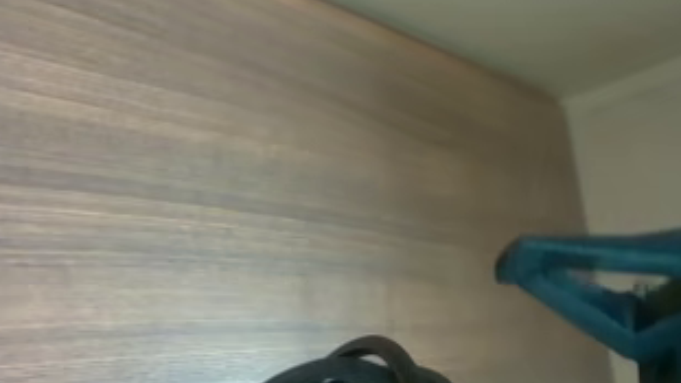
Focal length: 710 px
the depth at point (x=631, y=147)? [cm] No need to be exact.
100 cm
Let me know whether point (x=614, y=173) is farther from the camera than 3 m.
no
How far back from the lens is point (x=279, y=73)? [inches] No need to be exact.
27 in
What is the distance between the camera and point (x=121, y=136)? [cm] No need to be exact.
55 cm
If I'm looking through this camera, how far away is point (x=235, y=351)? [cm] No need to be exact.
57 cm
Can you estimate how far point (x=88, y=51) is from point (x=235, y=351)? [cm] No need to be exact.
25 cm
